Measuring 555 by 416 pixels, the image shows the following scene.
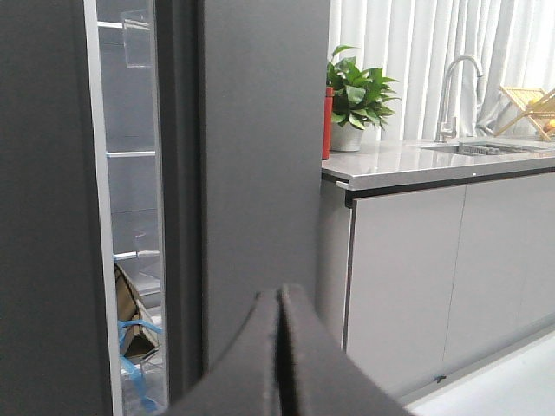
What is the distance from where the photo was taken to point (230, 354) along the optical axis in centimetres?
8.0

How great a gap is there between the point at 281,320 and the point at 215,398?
0.098ft

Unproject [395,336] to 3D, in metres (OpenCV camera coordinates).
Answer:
(0.334, 0.400, 1.239)

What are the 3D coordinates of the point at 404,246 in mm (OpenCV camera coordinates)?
(341, 131, 1175)

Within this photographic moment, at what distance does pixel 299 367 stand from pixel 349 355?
1144mm

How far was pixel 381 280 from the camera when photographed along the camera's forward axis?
1145 mm

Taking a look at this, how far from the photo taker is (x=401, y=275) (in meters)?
1.192

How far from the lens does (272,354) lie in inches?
3.19

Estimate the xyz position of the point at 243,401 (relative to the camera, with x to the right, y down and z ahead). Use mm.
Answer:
(-6, 31, 65)

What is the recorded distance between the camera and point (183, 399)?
6.5 centimetres

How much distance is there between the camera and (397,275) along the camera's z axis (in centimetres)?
118.3

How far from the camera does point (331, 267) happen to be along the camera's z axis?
107.8 centimetres

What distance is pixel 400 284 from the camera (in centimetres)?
119.8

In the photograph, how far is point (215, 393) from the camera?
67 mm
